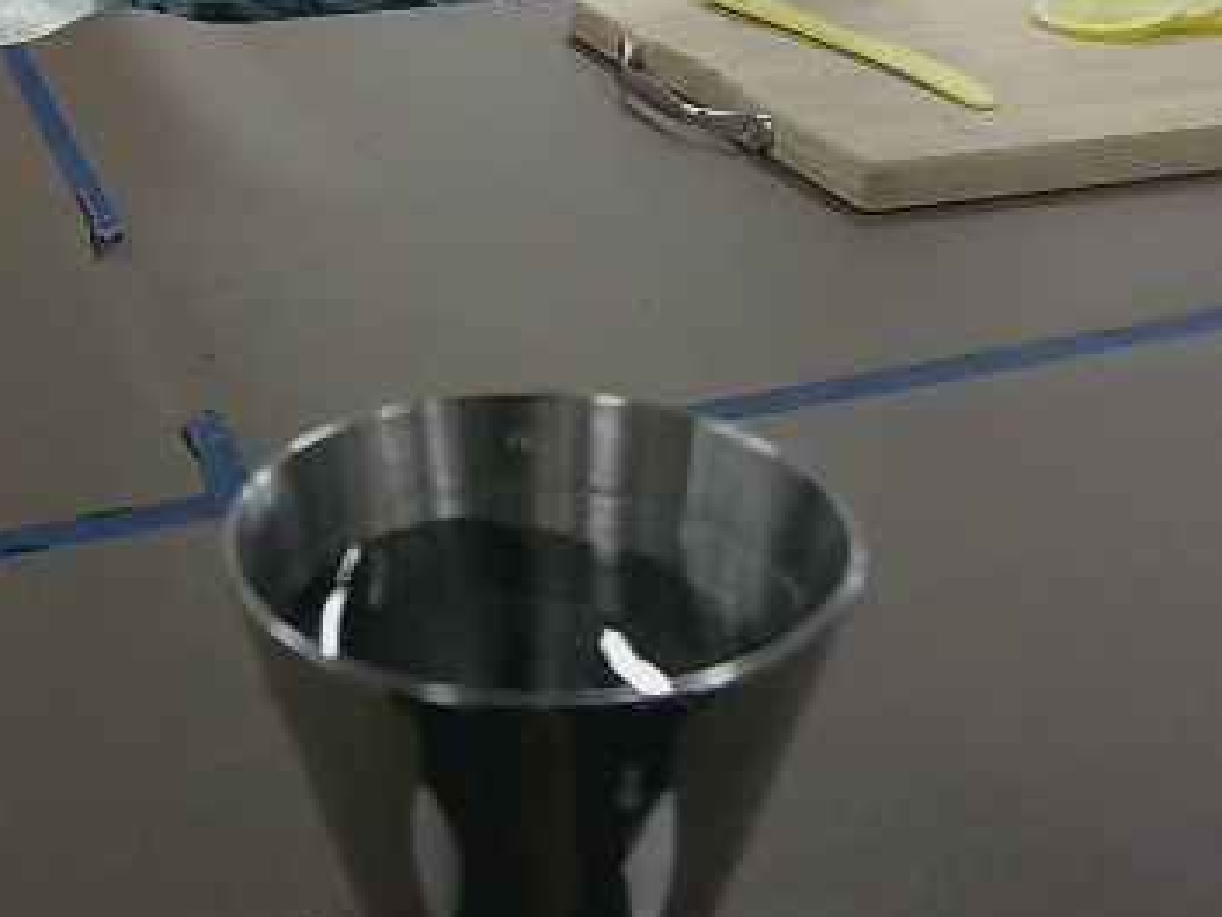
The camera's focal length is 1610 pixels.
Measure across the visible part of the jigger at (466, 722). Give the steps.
Actual span ~ 4.7 cm
Edge pixels: (286, 722), (793, 722)
Apparent span = 793 - 286 = 507 px
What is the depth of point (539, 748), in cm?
13.9
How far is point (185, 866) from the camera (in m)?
0.254
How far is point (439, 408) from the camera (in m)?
0.182
